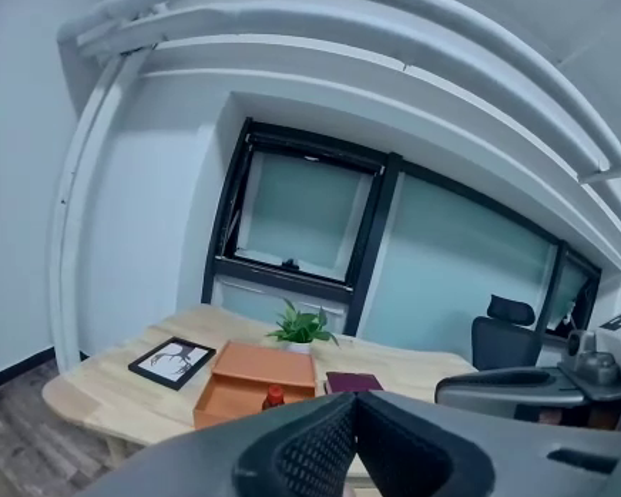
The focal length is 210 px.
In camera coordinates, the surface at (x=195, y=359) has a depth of 0.5 m.
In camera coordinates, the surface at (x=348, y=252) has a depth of 1.4 m.
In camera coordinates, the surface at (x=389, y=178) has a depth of 1.2 m.
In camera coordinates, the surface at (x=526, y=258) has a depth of 1.2 m.
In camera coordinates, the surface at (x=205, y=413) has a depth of 0.3 m.
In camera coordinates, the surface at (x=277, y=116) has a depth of 1.2 m.
